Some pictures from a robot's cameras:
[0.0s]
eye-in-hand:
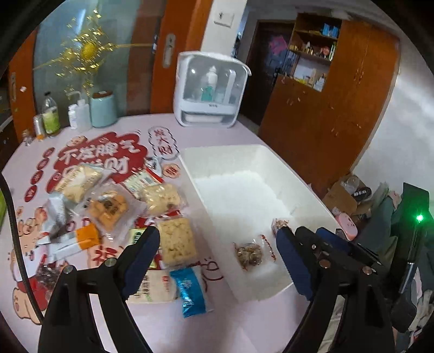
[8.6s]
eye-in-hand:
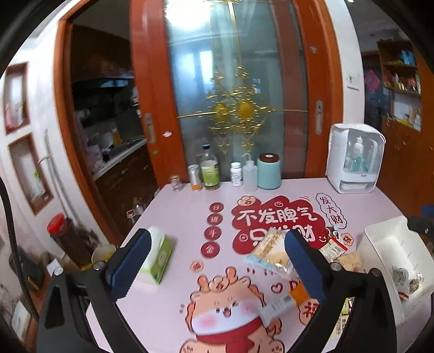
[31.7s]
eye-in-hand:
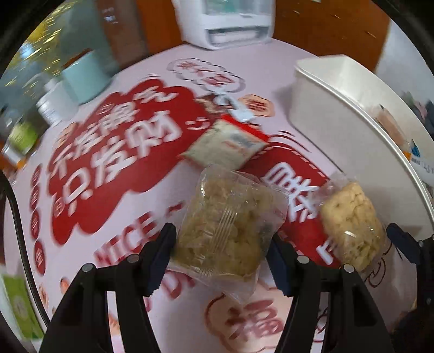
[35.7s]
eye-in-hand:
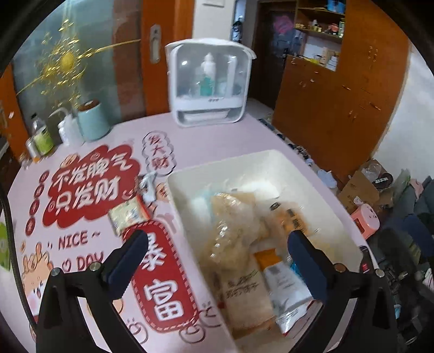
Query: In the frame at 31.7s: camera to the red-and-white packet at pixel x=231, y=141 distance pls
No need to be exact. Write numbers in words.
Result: Eighteen centimetres.
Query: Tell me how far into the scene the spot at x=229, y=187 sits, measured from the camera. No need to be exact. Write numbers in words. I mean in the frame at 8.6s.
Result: Seventy-six centimetres.
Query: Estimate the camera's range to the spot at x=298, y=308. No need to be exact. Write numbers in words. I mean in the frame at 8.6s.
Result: Twenty-six centimetres.
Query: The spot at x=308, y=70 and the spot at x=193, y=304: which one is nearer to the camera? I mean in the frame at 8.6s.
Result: The spot at x=193, y=304.
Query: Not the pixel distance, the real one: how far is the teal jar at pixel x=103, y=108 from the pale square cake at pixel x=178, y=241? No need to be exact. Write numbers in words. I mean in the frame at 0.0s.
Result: Fifty-seven centimetres.
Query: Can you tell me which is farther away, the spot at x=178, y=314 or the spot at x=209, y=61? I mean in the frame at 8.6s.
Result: The spot at x=209, y=61.
